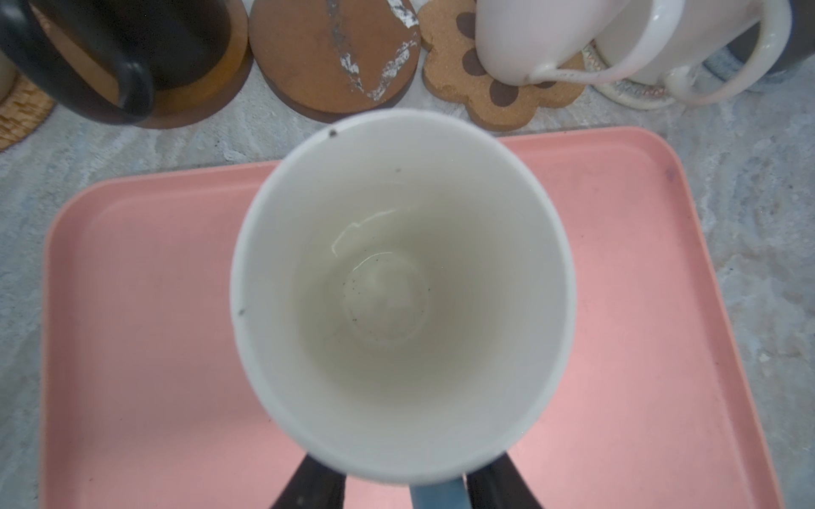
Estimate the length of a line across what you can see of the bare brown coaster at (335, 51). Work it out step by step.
Real span: about 10.1 cm
Edges: (256, 60), (417, 60)
Span in pixels = 417 - 256 = 161 px
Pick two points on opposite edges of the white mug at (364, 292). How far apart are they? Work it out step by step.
Real span: about 8.2 cm
Edges: (231, 280), (575, 313)
Span in pixels = sqrt((575 - 231)^2 + (313 - 280)^2) = 346 px
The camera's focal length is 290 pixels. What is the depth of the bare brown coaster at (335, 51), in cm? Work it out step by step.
Depth = focal length * real span / span in pixels = 290 * 10.1 / 161 = 18.2 cm
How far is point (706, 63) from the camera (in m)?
0.219
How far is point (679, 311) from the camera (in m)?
0.186
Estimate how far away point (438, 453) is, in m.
0.066
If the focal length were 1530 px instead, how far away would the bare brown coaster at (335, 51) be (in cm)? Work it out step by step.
Depth = focal length * real span / span in pixels = 1530 * 10.1 / 161 = 96.0 cm
